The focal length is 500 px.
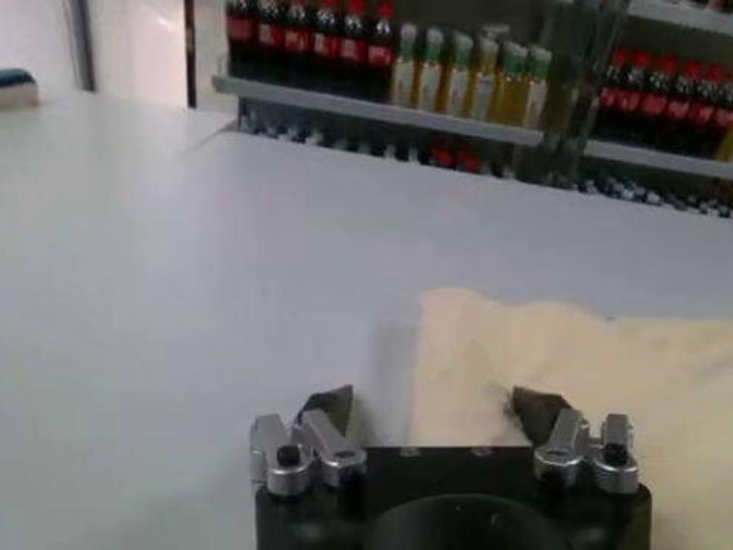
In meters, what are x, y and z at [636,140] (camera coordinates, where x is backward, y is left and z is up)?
(-1.340, -0.766, 0.382)

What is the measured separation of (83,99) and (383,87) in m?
0.83

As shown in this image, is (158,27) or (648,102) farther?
(158,27)

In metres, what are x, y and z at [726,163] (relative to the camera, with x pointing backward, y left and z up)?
(-1.328, -1.033, 0.322)

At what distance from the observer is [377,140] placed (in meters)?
1.56

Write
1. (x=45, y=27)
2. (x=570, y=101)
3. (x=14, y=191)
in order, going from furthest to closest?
(x=45, y=27) → (x=570, y=101) → (x=14, y=191)

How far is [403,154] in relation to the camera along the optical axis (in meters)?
1.47

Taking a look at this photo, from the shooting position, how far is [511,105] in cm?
131.6

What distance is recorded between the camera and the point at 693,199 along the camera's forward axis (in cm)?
151.3

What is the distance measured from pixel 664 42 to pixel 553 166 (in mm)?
624

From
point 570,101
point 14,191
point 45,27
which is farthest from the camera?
point 45,27

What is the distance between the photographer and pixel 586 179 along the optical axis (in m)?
1.54

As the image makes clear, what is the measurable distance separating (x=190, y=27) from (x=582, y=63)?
933mm

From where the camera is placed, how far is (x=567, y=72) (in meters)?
1.21

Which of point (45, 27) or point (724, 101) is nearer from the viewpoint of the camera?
point (724, 101)

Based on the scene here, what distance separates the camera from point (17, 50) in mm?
1920

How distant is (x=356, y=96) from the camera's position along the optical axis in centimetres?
129.4

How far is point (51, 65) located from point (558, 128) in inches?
73.03

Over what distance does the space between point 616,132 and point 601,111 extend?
8.4 centimetres

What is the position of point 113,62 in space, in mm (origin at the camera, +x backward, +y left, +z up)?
(-1981, 970, 817)

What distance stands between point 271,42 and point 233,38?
0.309 feet

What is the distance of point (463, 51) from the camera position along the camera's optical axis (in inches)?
49.76
